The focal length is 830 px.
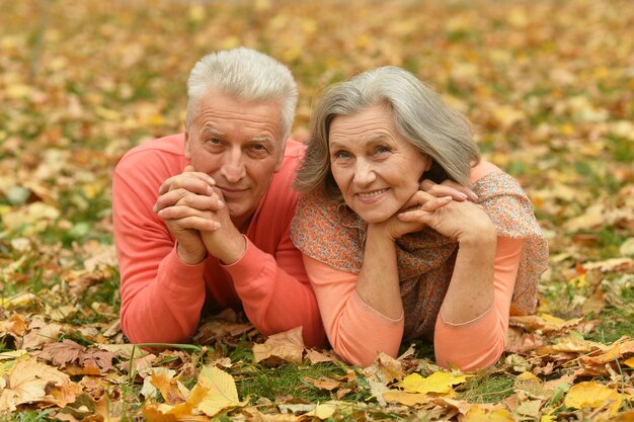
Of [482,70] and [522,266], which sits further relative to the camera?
[482,70]

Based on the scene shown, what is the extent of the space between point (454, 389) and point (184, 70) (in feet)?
22.8

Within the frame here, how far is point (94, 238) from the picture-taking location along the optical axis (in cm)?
479

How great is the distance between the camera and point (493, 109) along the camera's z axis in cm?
743

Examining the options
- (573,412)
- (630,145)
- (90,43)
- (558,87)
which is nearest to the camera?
(573,412)

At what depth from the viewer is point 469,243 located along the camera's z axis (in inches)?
112

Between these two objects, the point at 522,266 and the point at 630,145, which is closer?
the point at 522,266

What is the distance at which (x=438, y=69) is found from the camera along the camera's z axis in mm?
8984

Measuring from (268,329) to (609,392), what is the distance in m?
1.29

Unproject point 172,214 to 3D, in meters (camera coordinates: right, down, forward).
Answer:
(-0.50, 0.01, 2.87)

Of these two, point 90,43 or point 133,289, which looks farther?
point 90,43

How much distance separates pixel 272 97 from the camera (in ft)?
10.2

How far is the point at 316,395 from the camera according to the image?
290 cm

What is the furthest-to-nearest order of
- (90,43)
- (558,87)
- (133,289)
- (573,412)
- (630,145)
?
(90,43) → (558,87) → (630,145) → (133,289) → (573,412)

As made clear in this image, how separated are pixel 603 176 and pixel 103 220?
324 cm

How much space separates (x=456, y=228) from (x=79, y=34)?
8.92m

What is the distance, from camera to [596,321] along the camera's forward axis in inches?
137

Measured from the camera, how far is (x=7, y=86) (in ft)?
25.7

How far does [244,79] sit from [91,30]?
8533mm

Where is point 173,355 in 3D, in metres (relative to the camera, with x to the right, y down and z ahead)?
(-0.55, 0.55, 3.15)

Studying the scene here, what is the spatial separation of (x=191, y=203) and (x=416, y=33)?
8.31 metres

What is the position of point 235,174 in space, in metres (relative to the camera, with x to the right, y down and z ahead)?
(-0.30, -0.13, 3.02)

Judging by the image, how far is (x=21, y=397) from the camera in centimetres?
270
